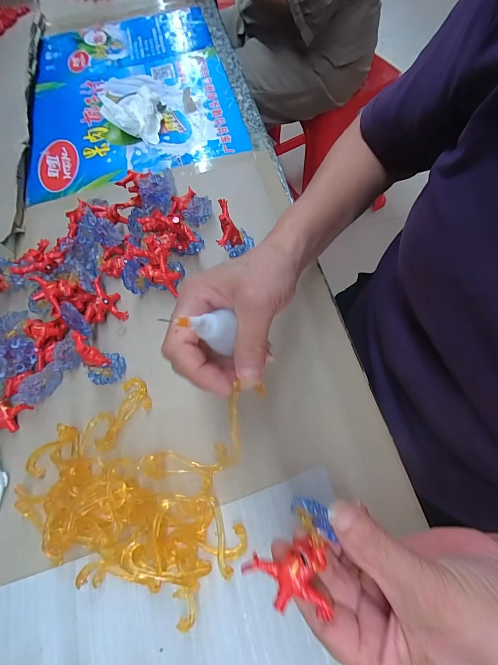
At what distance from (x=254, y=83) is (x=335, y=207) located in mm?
639

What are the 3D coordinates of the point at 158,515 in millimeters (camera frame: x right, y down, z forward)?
(-66, 133, 249)

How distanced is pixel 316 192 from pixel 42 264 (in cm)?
27.5

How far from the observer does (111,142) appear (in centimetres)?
44.0

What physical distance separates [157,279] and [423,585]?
295 mm

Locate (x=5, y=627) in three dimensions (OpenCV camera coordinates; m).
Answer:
(-0.174, 0.211, 0.256)

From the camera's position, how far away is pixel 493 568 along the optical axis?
16.6 centimetres

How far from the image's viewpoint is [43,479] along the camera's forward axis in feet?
0.96

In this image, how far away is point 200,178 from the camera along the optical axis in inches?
15.76

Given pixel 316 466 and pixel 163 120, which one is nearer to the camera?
pixel 316 466

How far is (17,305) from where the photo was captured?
1.215 feet

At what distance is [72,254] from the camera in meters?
0.36

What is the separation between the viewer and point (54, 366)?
0.997ft

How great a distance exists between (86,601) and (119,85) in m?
0.62

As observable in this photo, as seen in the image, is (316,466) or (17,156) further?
(17,156)

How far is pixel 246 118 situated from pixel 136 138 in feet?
0.51

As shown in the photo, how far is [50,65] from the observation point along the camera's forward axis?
0.52 m

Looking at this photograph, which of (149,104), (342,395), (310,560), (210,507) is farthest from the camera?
(149,104)

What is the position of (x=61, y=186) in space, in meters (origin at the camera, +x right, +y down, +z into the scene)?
(-0.244, -0.193, 0.426)

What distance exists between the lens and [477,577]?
15.8cm

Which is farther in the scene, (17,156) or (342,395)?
(17,156)

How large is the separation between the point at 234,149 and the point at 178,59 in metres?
0.23

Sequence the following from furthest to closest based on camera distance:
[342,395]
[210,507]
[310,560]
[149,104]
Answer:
[149,104], [342,395], [210,507], [310,560]
